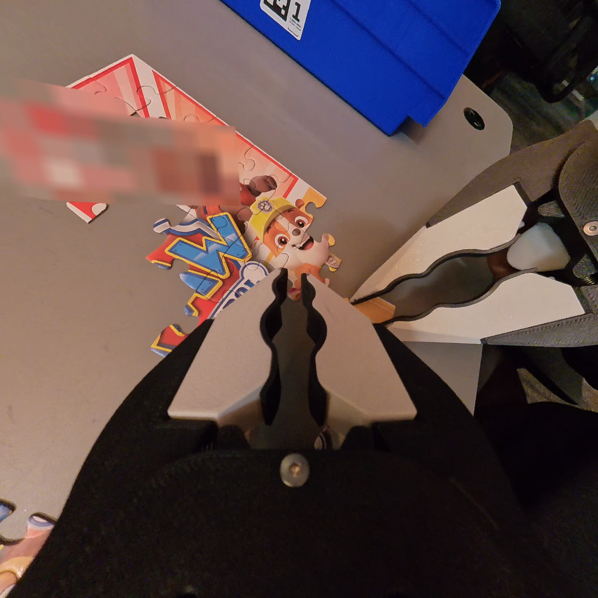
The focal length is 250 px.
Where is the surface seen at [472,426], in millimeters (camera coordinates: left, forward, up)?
(-43, 62, -31)

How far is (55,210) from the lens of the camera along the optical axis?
0.131 m

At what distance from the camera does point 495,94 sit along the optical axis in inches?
79.99

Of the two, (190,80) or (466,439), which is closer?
(466,439)

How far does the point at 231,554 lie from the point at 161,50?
0.916 ft

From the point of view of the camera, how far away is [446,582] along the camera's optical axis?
3.8 centimetres

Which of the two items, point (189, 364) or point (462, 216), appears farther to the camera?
point (462, 216)

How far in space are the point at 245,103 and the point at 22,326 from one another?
0.204 m

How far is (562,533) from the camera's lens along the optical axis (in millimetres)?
164

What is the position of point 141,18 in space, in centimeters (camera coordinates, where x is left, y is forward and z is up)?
(11.6, 18.5, 20.7)

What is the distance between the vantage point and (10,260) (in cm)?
11.9

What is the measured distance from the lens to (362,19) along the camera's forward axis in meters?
0.185

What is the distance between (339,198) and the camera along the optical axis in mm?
203

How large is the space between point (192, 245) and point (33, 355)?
3.45 inches

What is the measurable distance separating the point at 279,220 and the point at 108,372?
0.431 ft

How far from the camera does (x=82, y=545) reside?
4.2 centimetres

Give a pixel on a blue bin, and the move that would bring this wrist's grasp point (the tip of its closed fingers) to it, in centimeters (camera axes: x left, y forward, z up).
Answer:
[372, 58], offset (-5.9, 4.8, 17.8)

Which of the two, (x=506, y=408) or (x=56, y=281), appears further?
(x=506, y=408)
